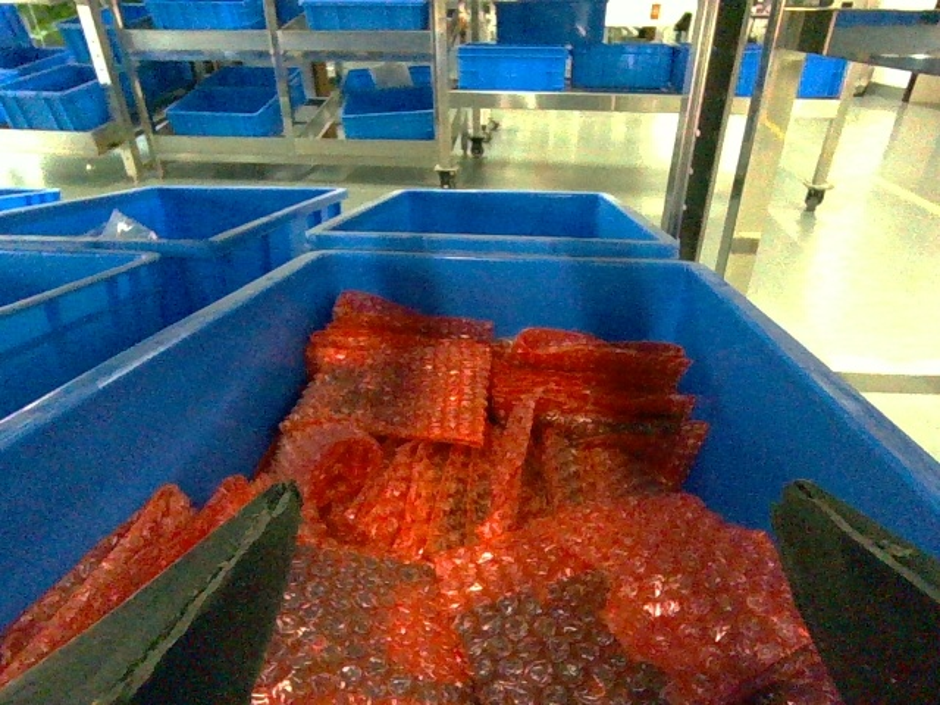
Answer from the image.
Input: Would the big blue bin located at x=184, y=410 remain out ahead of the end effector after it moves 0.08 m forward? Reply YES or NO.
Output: YES
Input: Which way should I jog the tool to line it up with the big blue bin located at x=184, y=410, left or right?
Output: left
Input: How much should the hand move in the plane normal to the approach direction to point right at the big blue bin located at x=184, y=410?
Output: left 0.174 m, down 0.114 m
